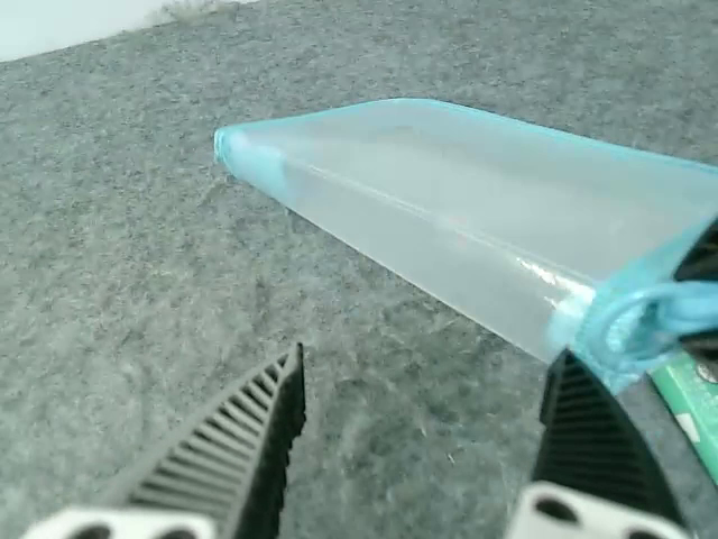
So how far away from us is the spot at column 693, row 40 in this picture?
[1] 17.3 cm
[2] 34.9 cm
[2] 34.9 cm
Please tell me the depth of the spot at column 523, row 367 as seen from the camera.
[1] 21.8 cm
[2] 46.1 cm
[1] 21.8 cm
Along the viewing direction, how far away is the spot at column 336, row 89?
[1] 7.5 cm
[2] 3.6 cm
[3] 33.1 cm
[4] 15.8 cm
[3] 33.1 cm
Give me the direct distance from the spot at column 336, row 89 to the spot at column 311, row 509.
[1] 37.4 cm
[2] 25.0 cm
[2] 25.0 cm
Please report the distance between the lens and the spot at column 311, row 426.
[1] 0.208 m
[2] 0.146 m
[1] 0.208 m
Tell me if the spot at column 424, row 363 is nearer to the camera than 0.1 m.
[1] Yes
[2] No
[2] No
